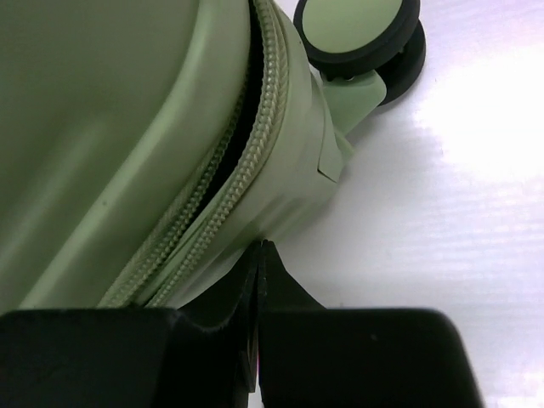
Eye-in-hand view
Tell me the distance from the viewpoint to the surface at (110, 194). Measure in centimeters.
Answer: I'd say 8.7 centimeters.
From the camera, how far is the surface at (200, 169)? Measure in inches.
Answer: Somewhere near 3.9 inches.
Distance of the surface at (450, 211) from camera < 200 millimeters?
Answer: yep
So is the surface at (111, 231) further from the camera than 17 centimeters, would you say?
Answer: nope
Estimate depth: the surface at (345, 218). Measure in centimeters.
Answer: Somewhere near 18.5 centimeters.
